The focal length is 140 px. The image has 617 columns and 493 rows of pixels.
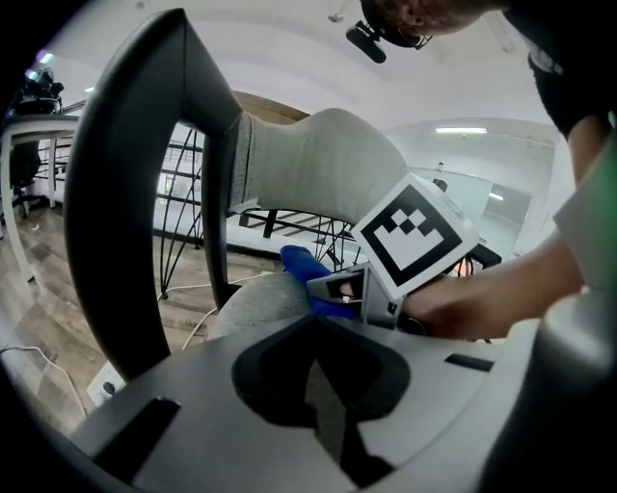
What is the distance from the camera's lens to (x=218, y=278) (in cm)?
17.1

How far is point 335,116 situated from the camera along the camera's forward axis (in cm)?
24.8

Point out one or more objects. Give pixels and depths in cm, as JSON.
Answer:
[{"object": "seat", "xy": [253, 306], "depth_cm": 15.3}, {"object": "cloth", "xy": [301, 263], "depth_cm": 22.2}]

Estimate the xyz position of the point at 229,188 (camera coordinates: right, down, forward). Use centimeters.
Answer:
(-8.3, -5.8, 13.1)

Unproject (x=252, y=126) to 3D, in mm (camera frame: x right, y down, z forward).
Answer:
(-59, -118, 115)

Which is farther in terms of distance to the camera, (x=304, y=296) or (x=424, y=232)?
(x=304, y=296)

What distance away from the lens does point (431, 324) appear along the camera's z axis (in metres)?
0.090

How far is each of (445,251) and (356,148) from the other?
31.6 centimetres

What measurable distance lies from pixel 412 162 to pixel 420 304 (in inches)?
199.28

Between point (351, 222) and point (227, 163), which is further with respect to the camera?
point (351, 222)

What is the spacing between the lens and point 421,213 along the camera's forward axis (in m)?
0.079

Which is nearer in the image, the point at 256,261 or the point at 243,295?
the point at 243,295

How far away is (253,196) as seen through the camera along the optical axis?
0.176m

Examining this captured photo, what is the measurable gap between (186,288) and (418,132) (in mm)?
3449

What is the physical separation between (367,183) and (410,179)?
280 millimetres

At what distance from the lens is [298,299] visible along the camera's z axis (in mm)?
187

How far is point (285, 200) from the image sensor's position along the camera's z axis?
9.87 inches

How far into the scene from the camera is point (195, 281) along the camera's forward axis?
0.602 meters
